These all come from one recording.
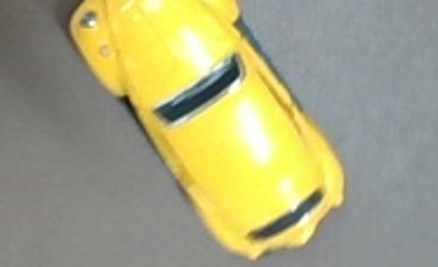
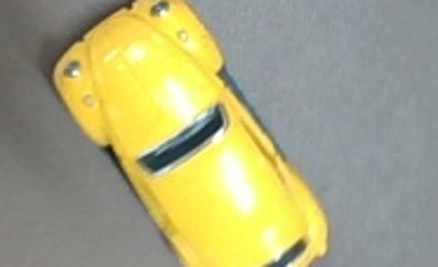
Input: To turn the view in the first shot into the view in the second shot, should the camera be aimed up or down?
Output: up
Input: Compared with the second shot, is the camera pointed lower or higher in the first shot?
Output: lower
